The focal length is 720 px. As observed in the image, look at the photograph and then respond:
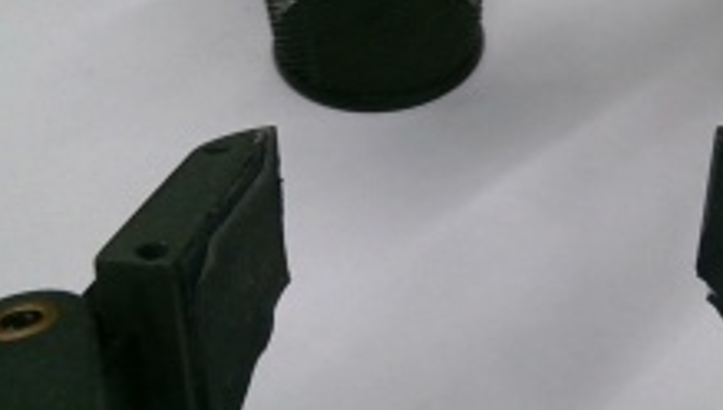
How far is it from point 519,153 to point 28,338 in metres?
0.19

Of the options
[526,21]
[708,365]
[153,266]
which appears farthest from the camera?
[526,21]

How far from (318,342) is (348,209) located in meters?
0.05

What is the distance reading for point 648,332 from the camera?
192mm

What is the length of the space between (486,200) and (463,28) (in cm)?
6.6

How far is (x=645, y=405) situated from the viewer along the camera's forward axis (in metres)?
0.18

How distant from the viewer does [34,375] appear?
2.55 inches

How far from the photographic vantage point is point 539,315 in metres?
0.20

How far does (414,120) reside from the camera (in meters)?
0.26

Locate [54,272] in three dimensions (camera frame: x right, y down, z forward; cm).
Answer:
(-9.1, 2.0, 22.8)

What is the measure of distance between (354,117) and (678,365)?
0.14 metres

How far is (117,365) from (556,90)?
0.22 metres

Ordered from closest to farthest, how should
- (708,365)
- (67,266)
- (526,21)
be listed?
(708,365) → (67,266) → (526,21)

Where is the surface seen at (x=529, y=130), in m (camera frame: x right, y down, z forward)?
(0.060, -0.026, 0.248)

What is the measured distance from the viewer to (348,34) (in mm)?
241

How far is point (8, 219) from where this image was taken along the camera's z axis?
0.800ft

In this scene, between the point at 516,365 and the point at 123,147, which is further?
the point at 123,147

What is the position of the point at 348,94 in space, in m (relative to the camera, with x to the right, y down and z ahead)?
(-0.004, -0.040, 0.261)

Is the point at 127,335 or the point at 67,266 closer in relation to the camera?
the point at 127,335

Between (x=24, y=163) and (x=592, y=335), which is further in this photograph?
(x=24, y=163)

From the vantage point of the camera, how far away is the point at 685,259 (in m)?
0.21

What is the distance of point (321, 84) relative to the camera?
262 millimetres

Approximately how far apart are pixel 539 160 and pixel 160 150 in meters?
0.13
